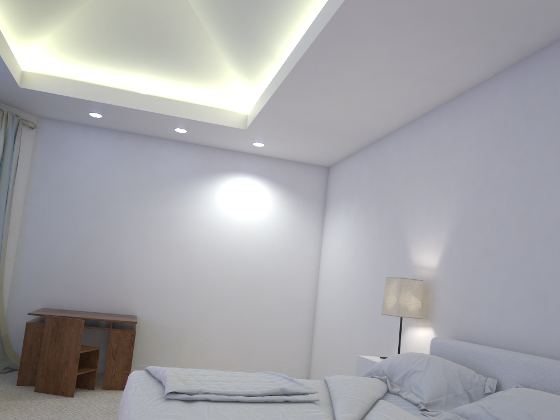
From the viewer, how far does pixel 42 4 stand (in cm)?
384

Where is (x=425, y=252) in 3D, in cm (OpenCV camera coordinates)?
(107, 32, 372)

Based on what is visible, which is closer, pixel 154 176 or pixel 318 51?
pixel 318 51

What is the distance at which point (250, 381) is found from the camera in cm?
244

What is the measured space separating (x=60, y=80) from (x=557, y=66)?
3.83 m

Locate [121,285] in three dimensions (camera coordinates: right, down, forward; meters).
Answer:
(-1.64, 0.78, 5.17)

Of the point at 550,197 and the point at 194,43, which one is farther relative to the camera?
the point at 194,43

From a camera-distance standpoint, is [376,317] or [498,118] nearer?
[498,118]

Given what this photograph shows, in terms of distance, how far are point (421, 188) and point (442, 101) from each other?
2.15 ft

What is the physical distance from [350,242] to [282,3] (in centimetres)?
246

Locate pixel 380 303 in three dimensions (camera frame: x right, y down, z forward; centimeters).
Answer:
(86, 79, 425)

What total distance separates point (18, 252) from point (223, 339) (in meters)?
2.24

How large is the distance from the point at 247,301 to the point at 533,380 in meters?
3.54

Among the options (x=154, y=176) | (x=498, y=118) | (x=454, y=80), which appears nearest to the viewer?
(x=498, y=118)

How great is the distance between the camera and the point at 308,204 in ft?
19.2

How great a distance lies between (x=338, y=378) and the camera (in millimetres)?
2702

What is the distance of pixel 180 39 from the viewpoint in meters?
4.39

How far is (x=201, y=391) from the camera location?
206 centimetres

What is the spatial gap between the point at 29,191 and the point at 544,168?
15.0 ft

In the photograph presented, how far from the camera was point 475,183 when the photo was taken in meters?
3.28

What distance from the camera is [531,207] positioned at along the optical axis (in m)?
2.77

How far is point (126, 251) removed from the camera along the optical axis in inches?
206

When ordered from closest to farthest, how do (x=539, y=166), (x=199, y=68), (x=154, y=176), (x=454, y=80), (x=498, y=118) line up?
1. (x=539, y=166)
2. (x=498, y=118)
3. (x=454, y=80)
4. (x=199, y=68)
5. (x=154, y=176)
